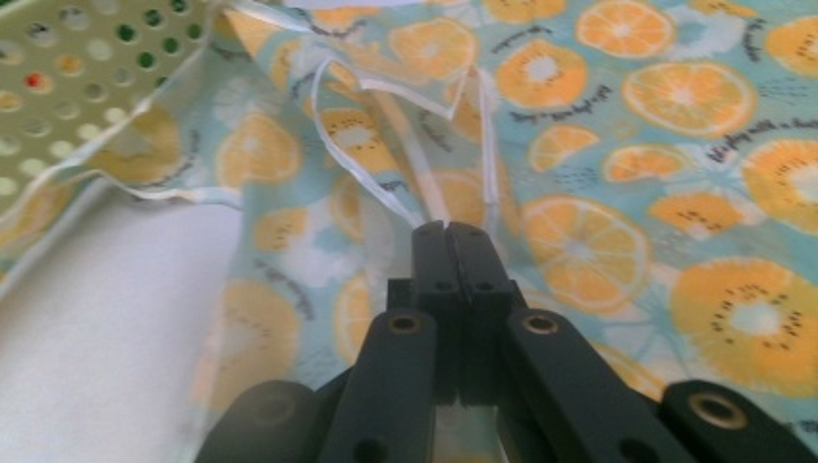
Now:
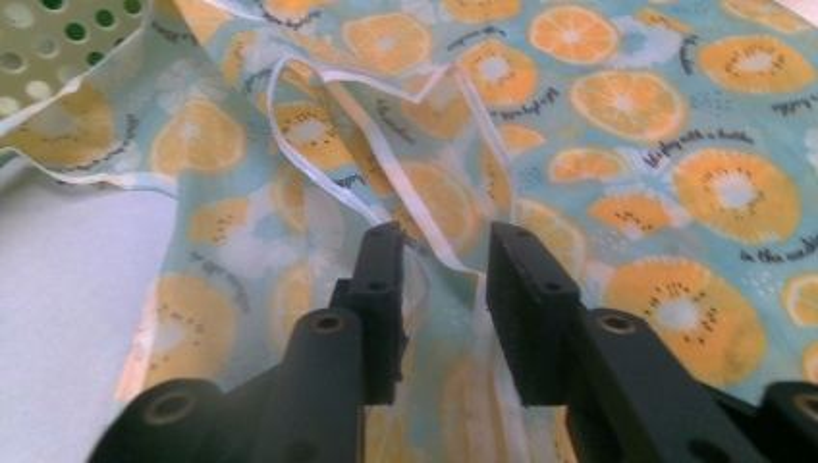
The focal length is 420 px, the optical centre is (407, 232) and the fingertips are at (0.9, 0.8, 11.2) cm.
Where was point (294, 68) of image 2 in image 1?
[337, 76]
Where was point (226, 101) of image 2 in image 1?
[280, 115]
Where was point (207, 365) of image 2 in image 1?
[274, 369]
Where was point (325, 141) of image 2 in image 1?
[370, 147]
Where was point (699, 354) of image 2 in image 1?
[782, 360]
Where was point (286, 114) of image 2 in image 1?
[332, 119]
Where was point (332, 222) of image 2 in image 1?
[383, 231]
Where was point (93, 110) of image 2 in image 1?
[161, 129]
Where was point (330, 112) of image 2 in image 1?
[375, 119]
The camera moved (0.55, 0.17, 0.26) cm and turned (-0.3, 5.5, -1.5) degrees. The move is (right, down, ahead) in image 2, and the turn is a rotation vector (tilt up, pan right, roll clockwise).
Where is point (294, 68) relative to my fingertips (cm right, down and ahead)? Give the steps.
Match in image 1: (337, 76)
Lens distortion: small
Corrected for the turn = (337, 76) rotated by (0.3, -5.5, 1.5) degrees = (299, 68)
Disparity in x = 299 - 294 = 5 px, too small to triangulate
Depth by eye ≈ 17.1 cm
Right of the camera = (x - centre x) * depth / focal length = (294 - 407) * 17.1 / 420 = -4.6 cm
Down from the camera = (y - centre y) * depth / focal length = (68 - 232) * 17.1 / 420 = -6.7 cm
Offset = (right, down, depth) - fingertips = (-4.6, -6.7, 17.1) - (0.9, 0.8, 11.2) = (-5.5, -7.5, 5.9) cm
Is that point where the fingertips would close? no
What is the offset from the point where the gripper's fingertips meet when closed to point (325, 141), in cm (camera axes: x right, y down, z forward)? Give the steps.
Match in image 1: (370, 147)
Lens distortion: small
Corrected for the turn = (370, 147) rotated by (0.3, -5.5, 1.5) degrees = (331, 142)
Disparity in x = 331 - 325 = 6 px, too small to triangulate
Depth by eye ≈ 16.3 cm
Right of the camera = (x - centre x) * depth / focal length = (325 - 407) * 16.3 / 420 = -3.2 cm
Down from the camera = (y - centre y) * depth / focal length = (141 - 232) * 16.3 / 420 = -3.5 cm
Offset = (right, down, depth) - fingertips = (-3.2, -3.5, 16.3) - (0.9, 0.8, 11.2) = (-4.1, -4.3, 5.1) cm
Is that point where the fingertips would close? no
